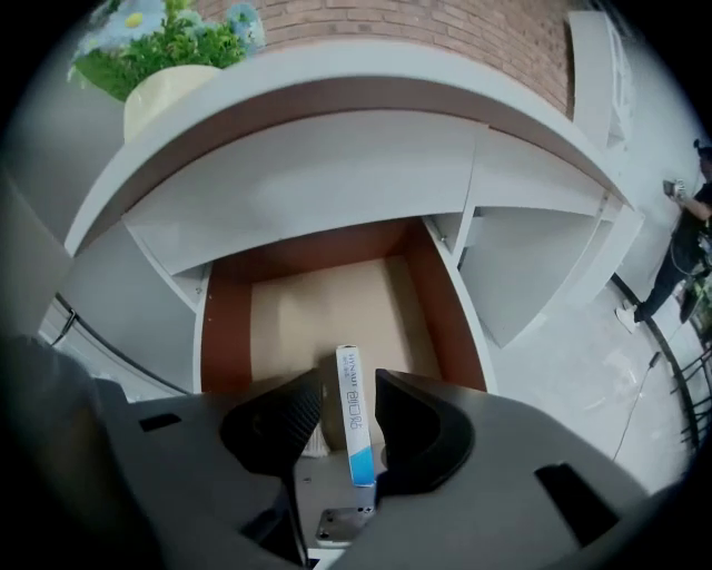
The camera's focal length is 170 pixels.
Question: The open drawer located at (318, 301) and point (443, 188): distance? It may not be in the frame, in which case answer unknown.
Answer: That's roughly 22.0 cm.

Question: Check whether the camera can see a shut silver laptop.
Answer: No

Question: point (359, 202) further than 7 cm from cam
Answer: Yes

